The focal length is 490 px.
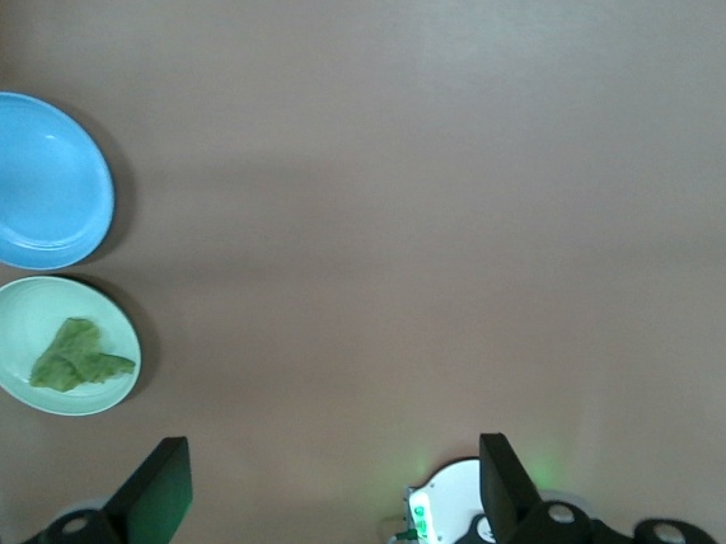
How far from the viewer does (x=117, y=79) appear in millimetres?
524

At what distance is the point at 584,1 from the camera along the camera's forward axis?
1.624 ft

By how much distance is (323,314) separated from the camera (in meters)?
0.623

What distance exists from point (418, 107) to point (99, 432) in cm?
61.0

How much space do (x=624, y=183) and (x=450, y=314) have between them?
0.256m

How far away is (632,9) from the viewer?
497mm

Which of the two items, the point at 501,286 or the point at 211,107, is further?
the point at 501,286

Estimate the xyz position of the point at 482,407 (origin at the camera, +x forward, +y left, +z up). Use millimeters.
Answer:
(673, -163, -185)

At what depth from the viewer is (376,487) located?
72.3 cm

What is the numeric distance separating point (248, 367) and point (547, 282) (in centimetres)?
39.8

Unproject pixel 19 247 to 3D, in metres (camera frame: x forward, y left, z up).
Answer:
(0.578, 0.404, 0.029)

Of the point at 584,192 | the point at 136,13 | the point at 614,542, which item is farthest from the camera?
the point at 584,192

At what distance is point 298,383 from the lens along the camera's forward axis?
0.659 metres

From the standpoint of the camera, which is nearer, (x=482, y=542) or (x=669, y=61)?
(x=669, y=61)

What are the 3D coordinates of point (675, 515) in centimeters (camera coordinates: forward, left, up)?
(74.3, -47.7, -37.1)

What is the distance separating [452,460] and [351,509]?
0.170 metres

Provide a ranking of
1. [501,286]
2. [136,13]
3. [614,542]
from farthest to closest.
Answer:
[501,286]
[136,13]
[614,542]

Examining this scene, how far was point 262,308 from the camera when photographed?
2.033 feet

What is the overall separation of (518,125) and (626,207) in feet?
0.548

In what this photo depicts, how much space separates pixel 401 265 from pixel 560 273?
19.7 centimetres

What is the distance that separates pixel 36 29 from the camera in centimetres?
50.7

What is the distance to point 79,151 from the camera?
0.540 meters

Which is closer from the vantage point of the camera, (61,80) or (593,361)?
(61,80)
